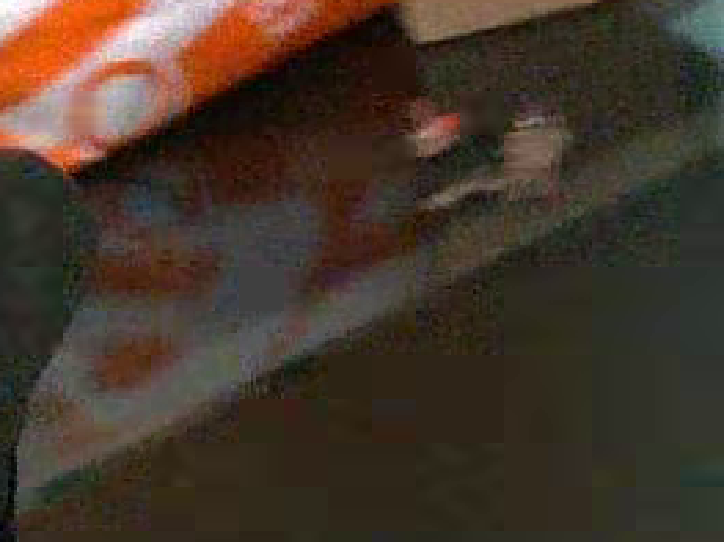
Tell me how far into the scene point (x=188, y=138) sits, measured from the camera. Roughly is fine. Write numbers in words. twenty-four inches
Distance from camera: which is greater, point (x=136, y=480) or point (x=469, y=15)? point (x=469, y=15)
is point (x=381, y=20) nearer to camera compared to point (x=284, y=397) nope
How far from the camera would you say point (x=188, y=56) is? Roughly is fine. Write numbers in words. twenty-three inches
